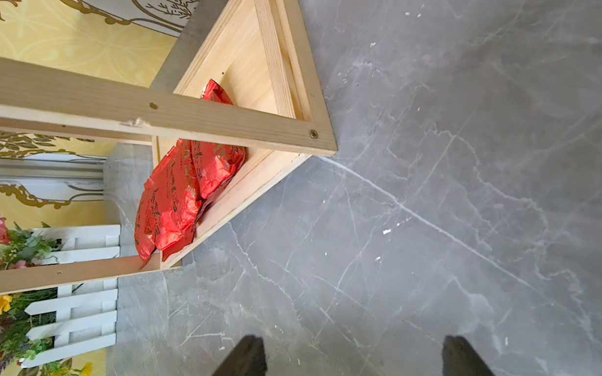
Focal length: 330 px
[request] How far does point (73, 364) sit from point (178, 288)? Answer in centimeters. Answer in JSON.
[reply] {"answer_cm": 44.4}
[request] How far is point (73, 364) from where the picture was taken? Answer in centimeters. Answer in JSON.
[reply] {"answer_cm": 73.7}
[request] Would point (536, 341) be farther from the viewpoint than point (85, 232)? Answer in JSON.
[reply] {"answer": false}
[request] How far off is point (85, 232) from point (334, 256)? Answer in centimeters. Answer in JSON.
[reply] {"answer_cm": 58.1}
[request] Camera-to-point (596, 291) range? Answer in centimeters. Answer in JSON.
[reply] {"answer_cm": 12.1}
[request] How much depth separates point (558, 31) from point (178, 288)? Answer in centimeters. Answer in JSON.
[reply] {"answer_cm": 32.9}
